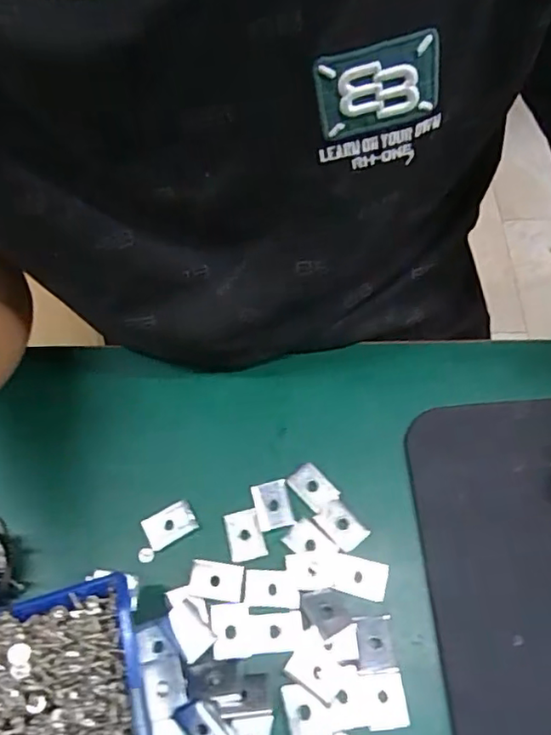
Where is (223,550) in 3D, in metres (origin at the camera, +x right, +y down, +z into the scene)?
(-0.030, 0.105, 0.329)

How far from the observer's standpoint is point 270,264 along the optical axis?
29.0cm

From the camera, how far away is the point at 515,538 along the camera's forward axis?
326 mm

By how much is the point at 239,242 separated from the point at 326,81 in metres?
0.090

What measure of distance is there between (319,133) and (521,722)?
0.966ft

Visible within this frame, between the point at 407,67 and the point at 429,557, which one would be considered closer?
the point at 407,67

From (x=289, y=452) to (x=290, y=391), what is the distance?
42 millimetres

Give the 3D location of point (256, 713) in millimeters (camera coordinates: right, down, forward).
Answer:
(-10, 174, 289)

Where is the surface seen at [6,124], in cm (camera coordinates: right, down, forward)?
(-10.7, -9.6, 22.8)

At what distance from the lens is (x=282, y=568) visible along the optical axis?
0.321m

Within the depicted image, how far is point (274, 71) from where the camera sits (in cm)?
21.2

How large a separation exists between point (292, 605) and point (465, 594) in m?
0.095

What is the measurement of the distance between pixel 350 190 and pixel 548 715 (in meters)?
0.272

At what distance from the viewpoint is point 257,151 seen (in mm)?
239

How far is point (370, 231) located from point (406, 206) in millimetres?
20

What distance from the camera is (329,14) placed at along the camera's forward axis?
0.196 meters

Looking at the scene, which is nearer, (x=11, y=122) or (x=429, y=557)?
(x=11, y=122)

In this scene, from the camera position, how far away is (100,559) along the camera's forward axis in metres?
0.331

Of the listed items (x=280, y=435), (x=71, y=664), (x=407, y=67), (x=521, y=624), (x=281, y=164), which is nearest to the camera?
(x=407, y=67)

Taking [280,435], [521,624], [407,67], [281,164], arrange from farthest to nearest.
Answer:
[280,435]
[521,624]
[281,164]
[407,67]

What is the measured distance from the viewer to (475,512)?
1.095 ft

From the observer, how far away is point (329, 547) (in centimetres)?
32.6
